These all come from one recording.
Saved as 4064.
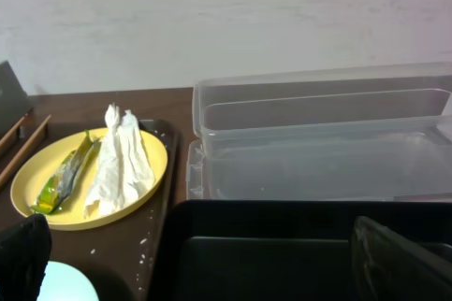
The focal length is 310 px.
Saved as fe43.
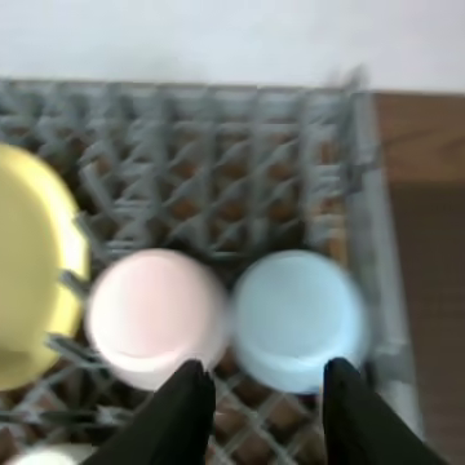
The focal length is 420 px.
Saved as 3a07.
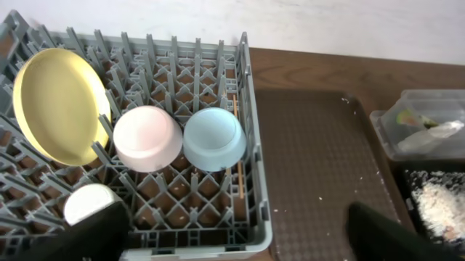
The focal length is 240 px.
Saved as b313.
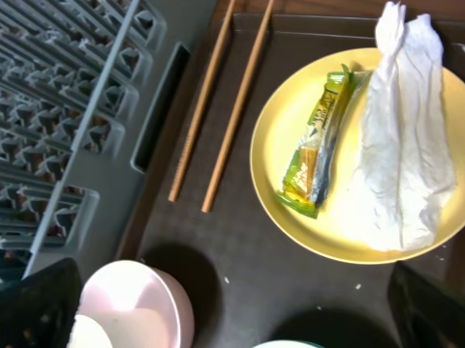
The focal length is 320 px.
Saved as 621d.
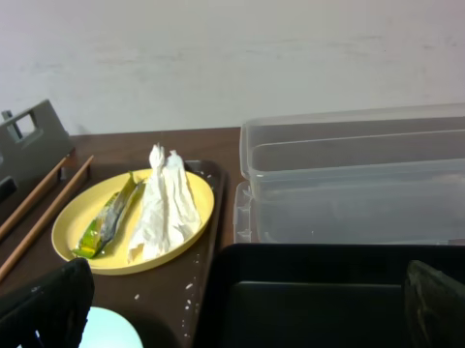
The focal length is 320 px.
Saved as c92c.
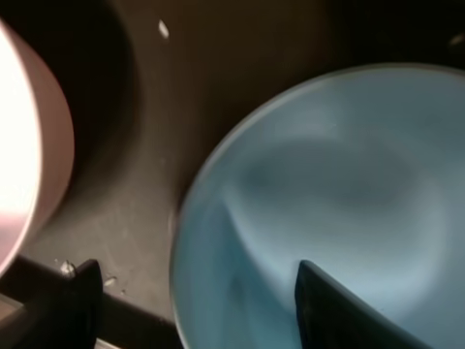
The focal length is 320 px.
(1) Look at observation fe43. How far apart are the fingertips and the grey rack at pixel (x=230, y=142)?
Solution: about 0.438 meters
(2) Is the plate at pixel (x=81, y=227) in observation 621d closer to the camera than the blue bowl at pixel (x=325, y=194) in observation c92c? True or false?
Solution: false
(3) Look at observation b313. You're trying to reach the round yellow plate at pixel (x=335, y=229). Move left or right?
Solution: right
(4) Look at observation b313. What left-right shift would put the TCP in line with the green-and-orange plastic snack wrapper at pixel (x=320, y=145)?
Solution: right 0.076 meters
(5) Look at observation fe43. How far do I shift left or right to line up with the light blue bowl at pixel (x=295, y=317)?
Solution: right 0.027 meters
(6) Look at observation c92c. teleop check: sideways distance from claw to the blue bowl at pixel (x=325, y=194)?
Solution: right 0.054 meters
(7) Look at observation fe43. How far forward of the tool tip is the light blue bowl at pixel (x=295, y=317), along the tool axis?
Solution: about 0.191 meters
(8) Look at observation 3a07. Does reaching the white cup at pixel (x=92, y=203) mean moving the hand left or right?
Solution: left
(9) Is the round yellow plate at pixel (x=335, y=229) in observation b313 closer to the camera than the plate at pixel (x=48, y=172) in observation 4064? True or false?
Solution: true
